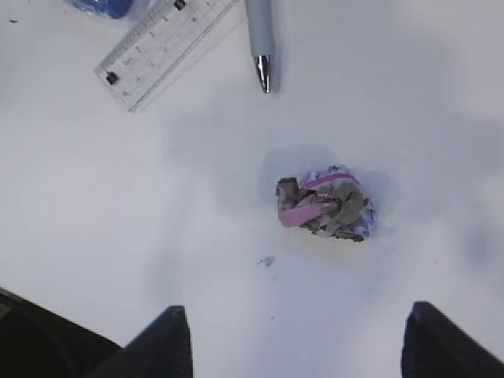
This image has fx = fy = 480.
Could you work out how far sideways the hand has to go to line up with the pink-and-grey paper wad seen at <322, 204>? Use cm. right: 1.5 cm
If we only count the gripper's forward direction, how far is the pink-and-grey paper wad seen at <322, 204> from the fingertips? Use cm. around 9.5 cm
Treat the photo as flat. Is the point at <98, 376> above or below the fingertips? below
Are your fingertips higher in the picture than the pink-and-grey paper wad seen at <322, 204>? no
